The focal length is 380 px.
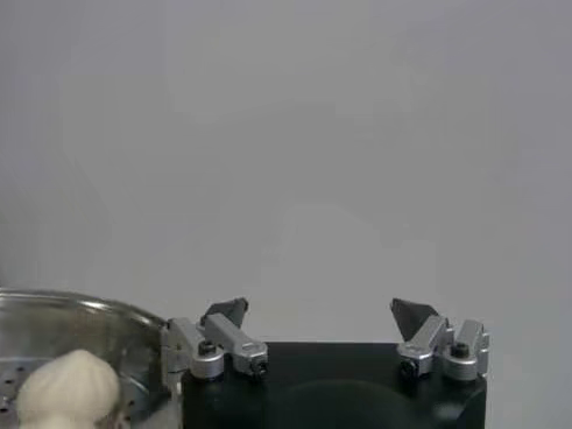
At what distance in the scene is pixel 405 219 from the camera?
0.473m

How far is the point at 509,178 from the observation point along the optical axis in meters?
0.420

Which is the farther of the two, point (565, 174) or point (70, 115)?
point (70, 115)

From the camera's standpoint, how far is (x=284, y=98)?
577 millimetres

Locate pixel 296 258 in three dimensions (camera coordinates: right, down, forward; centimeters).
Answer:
(1.6, 6.2, 54.5)

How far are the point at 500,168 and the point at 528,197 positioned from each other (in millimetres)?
45

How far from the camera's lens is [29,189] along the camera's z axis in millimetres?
874

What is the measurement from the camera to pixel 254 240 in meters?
0.581

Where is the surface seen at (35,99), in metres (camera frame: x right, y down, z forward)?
(-0.573, -0.263, 0.895)

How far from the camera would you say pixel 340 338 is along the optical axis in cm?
50.4

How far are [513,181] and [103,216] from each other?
2.281 ft

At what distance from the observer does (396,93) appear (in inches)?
19.62

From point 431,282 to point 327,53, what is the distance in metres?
0.351

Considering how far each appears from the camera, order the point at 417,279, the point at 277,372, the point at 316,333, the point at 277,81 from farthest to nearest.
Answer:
the point at 277,81, the point at 316,333, the point at 417,279, the point at 277,372

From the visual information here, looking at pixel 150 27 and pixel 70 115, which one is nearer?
pixel 150 27

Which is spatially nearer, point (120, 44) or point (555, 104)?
point (555, 104)

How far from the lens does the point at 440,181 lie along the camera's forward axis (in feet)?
1.503

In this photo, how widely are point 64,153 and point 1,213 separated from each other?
0.254 meters

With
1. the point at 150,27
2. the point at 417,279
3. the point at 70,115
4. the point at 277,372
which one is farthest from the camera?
the point at 70,115

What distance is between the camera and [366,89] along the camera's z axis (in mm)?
518

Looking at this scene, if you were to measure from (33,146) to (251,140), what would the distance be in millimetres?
590

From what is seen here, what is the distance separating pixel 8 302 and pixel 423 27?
0.582 meters

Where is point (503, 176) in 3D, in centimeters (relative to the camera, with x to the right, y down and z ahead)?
(24.9, -4.3, 42.4)
